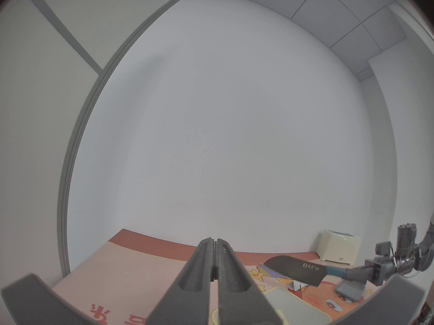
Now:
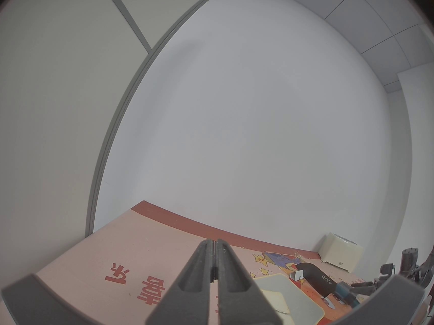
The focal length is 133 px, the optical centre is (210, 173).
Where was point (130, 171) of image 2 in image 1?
[106, 199]
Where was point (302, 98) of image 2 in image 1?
[275, 100]
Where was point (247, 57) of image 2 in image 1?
[214, 66]
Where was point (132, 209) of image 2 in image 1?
[110, 240]
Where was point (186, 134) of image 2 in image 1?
[158, 154]
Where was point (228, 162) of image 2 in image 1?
[206, 177]
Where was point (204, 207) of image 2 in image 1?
[187, 228]
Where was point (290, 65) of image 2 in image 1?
[259, 69]
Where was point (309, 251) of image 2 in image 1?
[306, 252]
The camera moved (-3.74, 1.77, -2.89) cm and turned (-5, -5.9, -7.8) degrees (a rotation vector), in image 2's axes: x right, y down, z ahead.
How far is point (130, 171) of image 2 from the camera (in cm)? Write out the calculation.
In image 1: (106, 199)
Lens distortion: too large to triangulate
Depth by eye ≈ 52.3 cm
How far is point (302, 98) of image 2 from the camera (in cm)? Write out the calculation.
In image 1: (275, 100)
Lens distortion: too large to triangulate
Depth by eye ≈ 56.2 cm
